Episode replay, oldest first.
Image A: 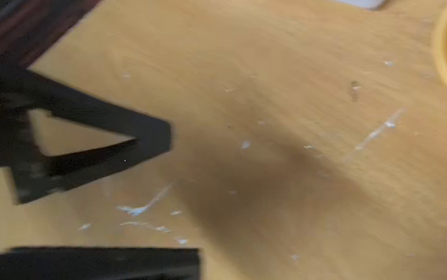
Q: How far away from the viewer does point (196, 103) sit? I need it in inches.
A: Roughly 14.4 inches.
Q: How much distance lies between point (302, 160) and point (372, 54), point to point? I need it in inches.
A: Roughly 3.9 inches.
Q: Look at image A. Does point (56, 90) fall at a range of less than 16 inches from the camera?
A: Yes.
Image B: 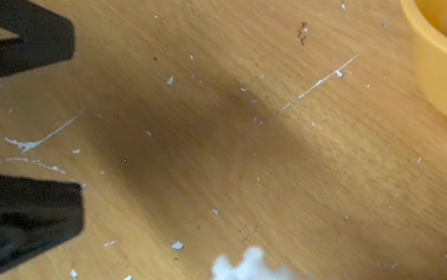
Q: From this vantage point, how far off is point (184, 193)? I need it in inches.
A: Roughly 9.0 inches.
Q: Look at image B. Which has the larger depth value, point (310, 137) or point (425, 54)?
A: Point (310, 137).
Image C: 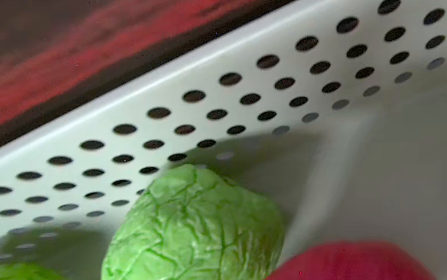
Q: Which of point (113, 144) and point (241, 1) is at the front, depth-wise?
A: Point (241, 1).
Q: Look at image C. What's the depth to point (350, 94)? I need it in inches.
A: Roughly 6.1 inches.
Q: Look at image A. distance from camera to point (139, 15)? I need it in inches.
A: Roughly 19.7 inches.
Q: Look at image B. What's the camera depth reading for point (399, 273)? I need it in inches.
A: Roughly 6.5 inches.
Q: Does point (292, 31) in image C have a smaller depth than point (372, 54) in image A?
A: Yes.
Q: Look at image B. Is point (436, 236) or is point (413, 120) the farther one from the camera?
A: Point (413, 120).
